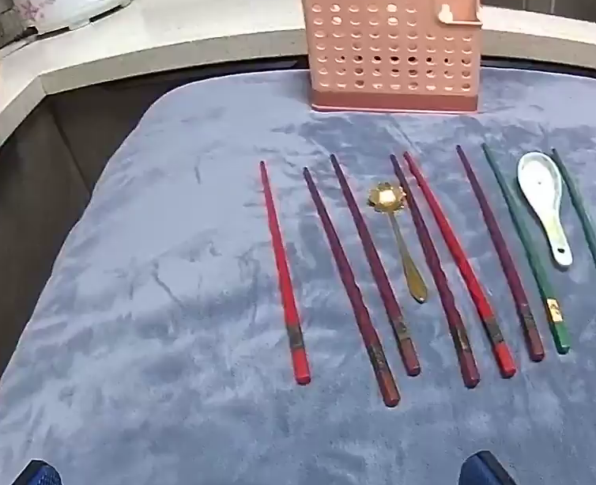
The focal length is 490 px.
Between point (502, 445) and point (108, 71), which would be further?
point (108, 71)

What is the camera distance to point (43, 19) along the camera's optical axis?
0.78 meters

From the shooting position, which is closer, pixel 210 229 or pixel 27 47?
pixel 210 229

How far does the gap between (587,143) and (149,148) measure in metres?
0.46

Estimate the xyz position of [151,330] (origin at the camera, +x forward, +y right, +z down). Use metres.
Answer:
(0.312, -0.098, 0.058)

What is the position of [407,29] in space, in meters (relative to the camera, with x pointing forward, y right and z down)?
(0.459, 0.114, -0.220)

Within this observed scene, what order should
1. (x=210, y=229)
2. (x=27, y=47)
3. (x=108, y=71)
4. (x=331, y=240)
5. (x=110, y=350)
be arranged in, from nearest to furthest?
(x=110, y=350) < (x=331, y=240) < (x=210, y=229) < (x=108, y=71) < (x=27, y=47)

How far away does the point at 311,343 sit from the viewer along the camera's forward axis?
29.2 cm

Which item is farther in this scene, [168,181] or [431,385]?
[168,181]

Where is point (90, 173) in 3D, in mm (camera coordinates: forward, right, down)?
(790, -356, -129)

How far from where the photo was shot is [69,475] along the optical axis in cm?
23.4

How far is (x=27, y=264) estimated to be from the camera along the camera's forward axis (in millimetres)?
628

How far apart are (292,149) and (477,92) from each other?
218 millimetres

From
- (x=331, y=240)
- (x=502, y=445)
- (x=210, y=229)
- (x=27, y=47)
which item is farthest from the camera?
(x=27, y=47)

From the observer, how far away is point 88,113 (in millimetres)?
703

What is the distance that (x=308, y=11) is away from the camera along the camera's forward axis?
1.554ft

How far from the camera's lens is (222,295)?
0.33 meters

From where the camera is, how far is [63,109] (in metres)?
0.70

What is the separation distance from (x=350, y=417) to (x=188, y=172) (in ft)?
0.96

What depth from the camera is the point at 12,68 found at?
28.19 inches

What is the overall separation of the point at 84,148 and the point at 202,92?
0.913 feet

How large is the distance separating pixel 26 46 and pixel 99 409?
0.85m

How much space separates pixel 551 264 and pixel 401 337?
13.4 cm
